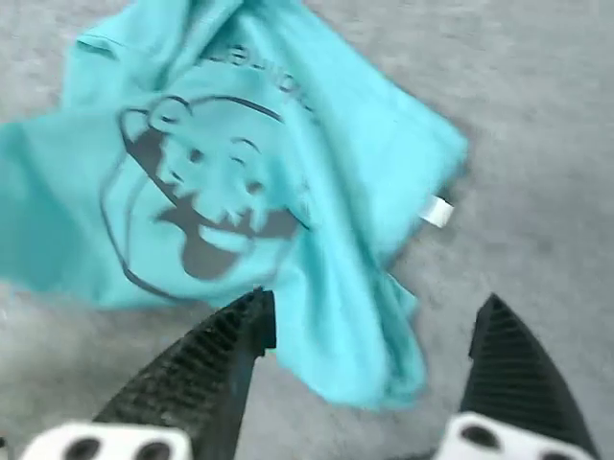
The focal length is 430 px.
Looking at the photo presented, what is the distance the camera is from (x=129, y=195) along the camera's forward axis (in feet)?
0.84

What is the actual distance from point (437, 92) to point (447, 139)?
30 millimetres

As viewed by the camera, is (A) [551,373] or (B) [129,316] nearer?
(A) [551,373]

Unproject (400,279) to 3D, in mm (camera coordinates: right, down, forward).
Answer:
(59, 33, 258)

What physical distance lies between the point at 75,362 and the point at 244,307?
0.22 m

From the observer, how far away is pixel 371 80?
261 millimetres

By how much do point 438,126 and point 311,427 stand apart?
0.642 feet

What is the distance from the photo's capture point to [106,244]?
25.7cm

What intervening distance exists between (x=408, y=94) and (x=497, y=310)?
0.18 meters

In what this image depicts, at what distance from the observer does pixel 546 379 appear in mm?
87

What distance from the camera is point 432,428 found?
256 mm

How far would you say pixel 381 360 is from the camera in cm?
23.8

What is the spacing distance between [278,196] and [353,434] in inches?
5.88

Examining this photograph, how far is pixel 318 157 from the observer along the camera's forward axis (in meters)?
0.26

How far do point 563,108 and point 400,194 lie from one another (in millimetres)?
103

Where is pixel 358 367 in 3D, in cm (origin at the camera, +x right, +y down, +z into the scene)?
(3.1, 7.9, 24.0)

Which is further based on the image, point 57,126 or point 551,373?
point 57,126

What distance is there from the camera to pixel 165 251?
25.5 cm

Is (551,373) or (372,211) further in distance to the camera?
(372,211)

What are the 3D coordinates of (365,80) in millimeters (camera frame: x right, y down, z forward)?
(38, -86, 262)

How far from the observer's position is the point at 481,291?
0.25 m
